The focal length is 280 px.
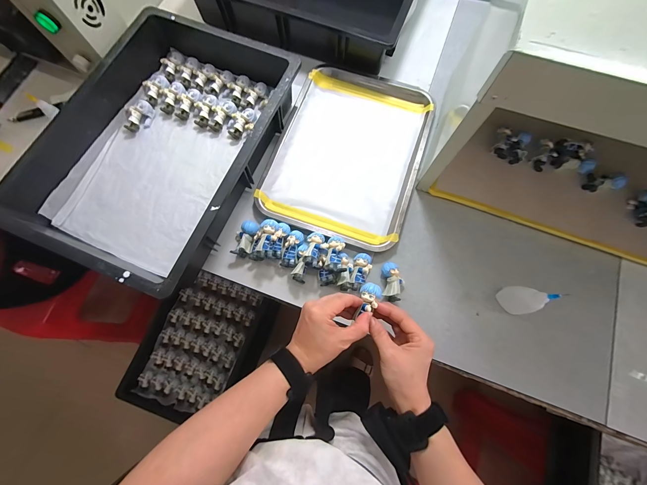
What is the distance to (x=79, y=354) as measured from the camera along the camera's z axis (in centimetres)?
120.4

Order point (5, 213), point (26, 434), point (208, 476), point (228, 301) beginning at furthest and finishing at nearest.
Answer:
point (26, 434), point (228, 301), point (5, 213), point (208, 476)

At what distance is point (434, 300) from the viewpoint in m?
0.459

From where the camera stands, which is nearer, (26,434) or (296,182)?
(296,182)

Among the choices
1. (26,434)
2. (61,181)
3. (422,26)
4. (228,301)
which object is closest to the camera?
(61,181)

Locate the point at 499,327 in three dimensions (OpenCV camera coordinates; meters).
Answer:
(0.283, 0.137, 0.442)

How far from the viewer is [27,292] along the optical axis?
0.665 metres

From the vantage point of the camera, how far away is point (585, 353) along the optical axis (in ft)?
1.422

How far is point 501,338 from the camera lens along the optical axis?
0.440 m

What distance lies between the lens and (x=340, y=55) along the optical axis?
546mm

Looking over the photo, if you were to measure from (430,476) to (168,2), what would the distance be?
976 millimetres

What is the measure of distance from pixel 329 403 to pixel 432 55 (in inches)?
27.75

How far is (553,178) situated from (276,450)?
2.017 feet

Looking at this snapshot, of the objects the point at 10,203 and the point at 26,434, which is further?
the point at 26,434

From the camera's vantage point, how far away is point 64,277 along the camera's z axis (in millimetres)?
704

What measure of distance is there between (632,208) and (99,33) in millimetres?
964

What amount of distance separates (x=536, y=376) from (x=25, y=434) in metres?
1.793

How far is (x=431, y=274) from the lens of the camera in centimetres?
47.1

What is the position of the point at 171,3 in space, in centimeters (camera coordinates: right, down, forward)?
(-34.9, -54.8, 63.0)

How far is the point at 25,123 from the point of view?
0.561m

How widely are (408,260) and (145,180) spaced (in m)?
0.499

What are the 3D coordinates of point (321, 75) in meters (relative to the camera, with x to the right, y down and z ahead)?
(-0.004, -0.343, 0.564)
